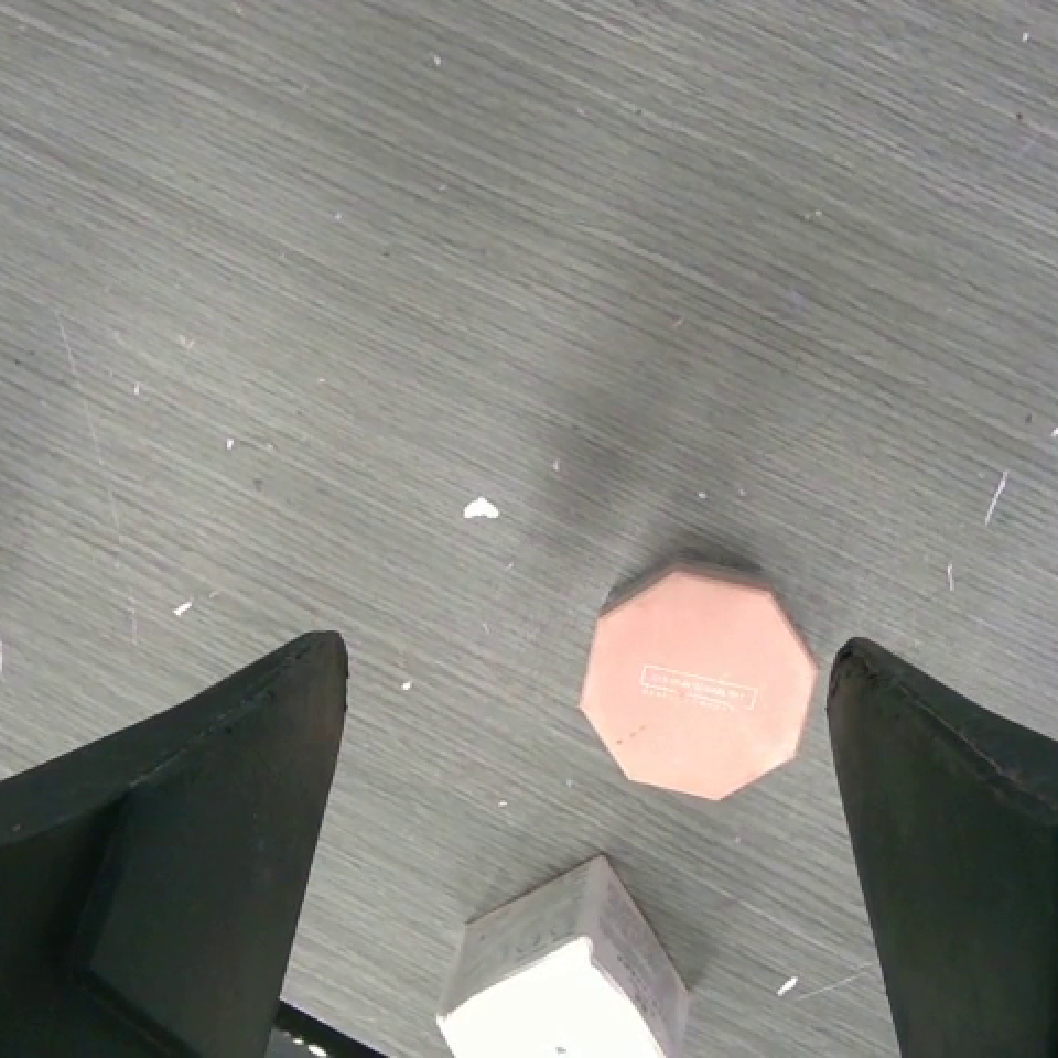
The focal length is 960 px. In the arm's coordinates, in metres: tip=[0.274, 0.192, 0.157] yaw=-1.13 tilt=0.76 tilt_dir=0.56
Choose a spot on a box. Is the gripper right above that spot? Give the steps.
Box: at (567, 990)
Spot straight below the gripper: (640, 544)
Offset right in the image ≈ -0.017 m
Offset up in the image ≈ -0.121 m
Image right, in the arm's axes = (cos(yaw), sin(yaw)) = (cos(-1.13), sin(-1.13)) = (0.427, -0.904)
Image up, in the arm's axes = (-sin(yaw), cos(yaw)) = (0.904, 0.427)
Move = offset right · image right + offset up · image up = -0.017 · (0.427, -0.904) + (-0.121) · (0.904, 0.427) = (-0.117, -0.036) m
Target = tip + move = (0.274, 0.192) + (-0.117, -0.036) = (0.157, 0.156) m
Distance to move = √((-0.117)² + (-0.036)²) = 0.122 m
Lined up (within 0.02 m)? 0.122 ≥ 0.02, so no
